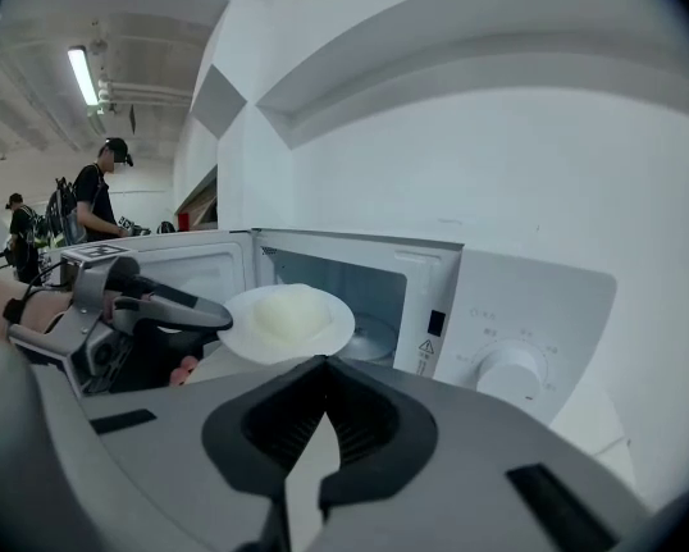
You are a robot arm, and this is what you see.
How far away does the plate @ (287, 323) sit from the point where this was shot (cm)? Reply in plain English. Its depth is about 18.1 centimeters.
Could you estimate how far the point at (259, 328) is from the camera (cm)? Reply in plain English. Around 17.8 centimeters.
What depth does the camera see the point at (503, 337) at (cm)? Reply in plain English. 9.8 centimeters or so.
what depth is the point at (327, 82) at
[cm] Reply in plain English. Around 44.7 centimeters.
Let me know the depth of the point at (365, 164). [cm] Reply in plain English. Roughly 48.5 centimeters.
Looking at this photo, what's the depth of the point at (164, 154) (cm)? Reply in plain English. That's 293.9 centimeters.
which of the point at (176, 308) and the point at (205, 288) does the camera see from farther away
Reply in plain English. Looks like the point at (205, 288).
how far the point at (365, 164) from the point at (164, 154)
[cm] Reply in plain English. About 553.4 centimeters, straight-line.
